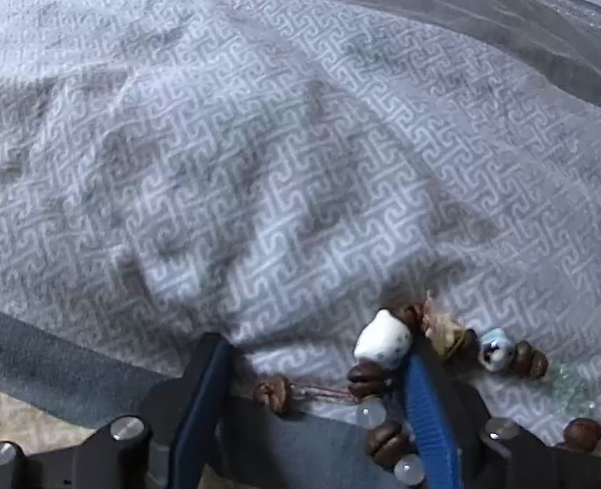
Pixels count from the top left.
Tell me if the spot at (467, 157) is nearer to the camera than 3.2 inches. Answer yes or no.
no

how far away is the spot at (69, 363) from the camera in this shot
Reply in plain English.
Estimated at 4 inches.

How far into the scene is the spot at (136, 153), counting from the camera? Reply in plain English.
The camera is 5 inches from the spot at (136, 153).

